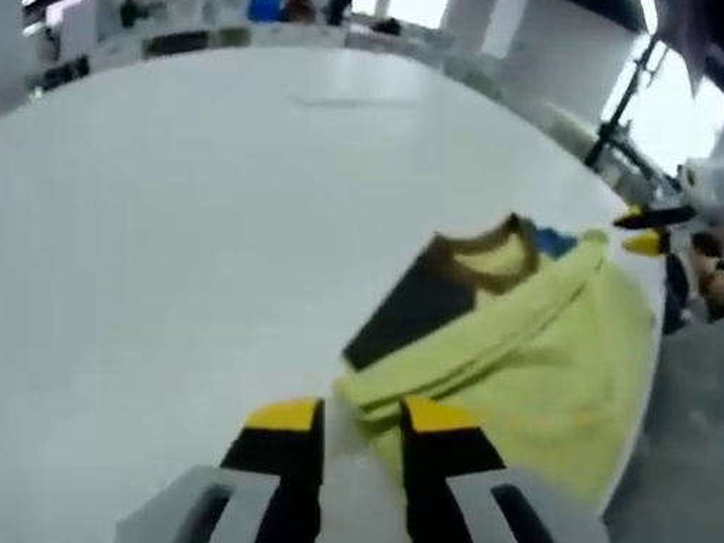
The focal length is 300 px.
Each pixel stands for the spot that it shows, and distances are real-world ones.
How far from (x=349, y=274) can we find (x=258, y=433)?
134 mm

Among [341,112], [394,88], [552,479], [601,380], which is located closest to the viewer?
[552,479]

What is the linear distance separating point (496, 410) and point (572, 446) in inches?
2.67

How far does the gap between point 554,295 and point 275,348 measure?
8.51 inches

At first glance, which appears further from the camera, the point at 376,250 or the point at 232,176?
the point at 232,176

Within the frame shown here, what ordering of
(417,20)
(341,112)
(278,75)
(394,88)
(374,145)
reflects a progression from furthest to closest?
(417,20) → (394,88) → (278,75) → (341,112) → (374,145)

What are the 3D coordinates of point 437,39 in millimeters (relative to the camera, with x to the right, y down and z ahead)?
(760, -2306, 2320)

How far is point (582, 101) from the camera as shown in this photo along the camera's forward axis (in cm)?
305.3

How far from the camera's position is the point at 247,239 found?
20.2cm

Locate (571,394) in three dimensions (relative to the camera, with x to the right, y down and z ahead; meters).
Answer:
(0.146, 0.085, 0.163)

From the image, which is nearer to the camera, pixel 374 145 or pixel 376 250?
pixel 376 250

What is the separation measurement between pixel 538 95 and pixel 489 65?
4.059 ft

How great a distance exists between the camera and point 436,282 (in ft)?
0.686

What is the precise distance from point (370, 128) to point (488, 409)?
1.186 ft

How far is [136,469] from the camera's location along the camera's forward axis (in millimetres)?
91

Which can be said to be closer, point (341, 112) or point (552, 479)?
point (552, 479)

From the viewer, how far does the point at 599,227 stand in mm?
391

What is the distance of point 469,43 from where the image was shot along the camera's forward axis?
3167 mm

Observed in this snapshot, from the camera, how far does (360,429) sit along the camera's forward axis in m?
0.136

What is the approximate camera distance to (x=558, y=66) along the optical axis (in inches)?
120.38

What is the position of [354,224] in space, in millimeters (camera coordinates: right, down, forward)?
(-6, -37, 238)

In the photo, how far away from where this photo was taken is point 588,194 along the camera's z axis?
1.596 ft
